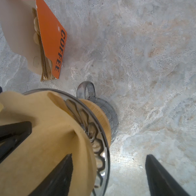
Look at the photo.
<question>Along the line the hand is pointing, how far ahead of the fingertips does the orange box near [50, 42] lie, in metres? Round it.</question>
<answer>0.17 metres.</answer>
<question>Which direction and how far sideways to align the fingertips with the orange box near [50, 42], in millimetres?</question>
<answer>Left 109 millimetres.</answer>
